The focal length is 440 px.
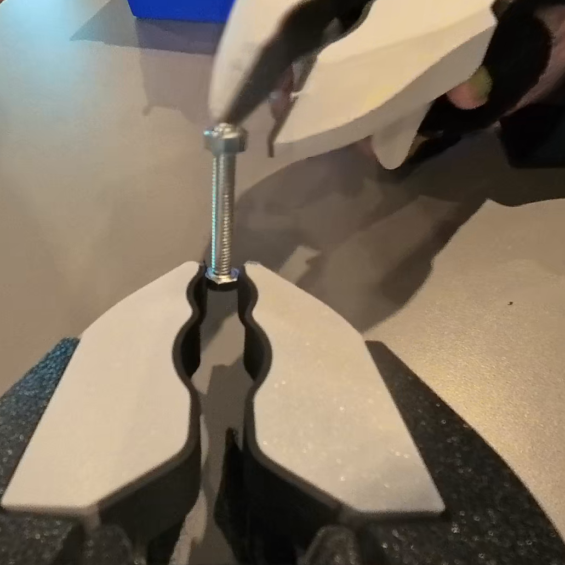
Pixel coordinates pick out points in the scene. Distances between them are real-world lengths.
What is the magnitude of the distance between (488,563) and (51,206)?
246 millimetres

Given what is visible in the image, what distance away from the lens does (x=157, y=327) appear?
0.313 feet

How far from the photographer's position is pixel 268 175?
24.2 cm

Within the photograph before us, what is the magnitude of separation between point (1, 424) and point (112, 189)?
0.19 metres

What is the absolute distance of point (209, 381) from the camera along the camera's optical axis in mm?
172

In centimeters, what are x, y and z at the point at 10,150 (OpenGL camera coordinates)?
(-17.7, 8.5, -26.3)

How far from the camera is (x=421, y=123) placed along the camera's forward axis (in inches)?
6.02

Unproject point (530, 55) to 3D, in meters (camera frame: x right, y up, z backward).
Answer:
(0.065, 0.062, -0.135)

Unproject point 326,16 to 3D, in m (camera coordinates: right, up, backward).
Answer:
(0.010, 0.073, -0.127)

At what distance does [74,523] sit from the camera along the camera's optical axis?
57mm

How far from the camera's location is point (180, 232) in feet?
0.72

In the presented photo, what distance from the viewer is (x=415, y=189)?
0.23 metres

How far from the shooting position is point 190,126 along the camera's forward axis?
10.65 inches

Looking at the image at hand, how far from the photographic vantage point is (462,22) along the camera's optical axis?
0.11m

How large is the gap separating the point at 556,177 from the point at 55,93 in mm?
311
